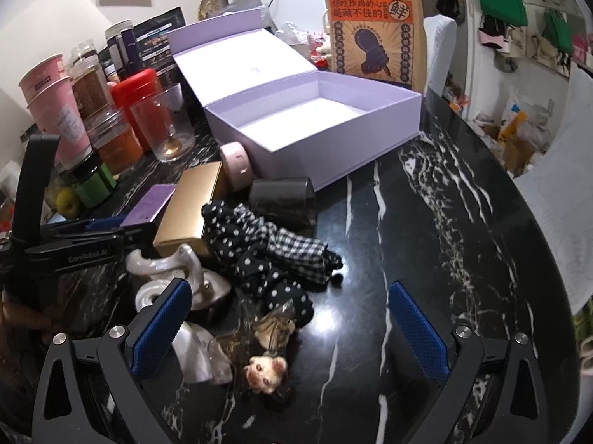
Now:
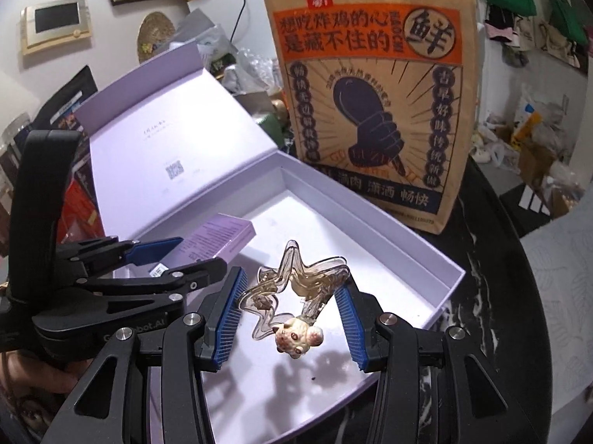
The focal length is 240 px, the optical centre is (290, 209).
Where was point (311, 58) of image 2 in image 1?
[345, 19]
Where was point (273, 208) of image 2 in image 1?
[312, 103]
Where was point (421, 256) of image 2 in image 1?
[400, 98]
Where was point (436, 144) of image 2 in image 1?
[404, 58]
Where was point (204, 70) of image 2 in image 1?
[263, 29]
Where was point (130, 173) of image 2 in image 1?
[218, 71]
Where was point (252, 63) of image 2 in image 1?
[293, 31]
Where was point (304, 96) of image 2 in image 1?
[339, 38]
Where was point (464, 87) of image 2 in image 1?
[415, 32]
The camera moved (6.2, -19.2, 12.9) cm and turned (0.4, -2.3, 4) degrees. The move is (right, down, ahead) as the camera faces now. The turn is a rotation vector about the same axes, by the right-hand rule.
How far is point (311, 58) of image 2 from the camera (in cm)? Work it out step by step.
In image 1: (345, 19)
Lens distortion: too large to triangulate
Estimated depth ≈ 15.8 cm
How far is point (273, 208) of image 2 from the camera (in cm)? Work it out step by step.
In image 1: (312, 103)
Lens distortion: too large to triangulate
Estimated depth ≈ 27.3 cm
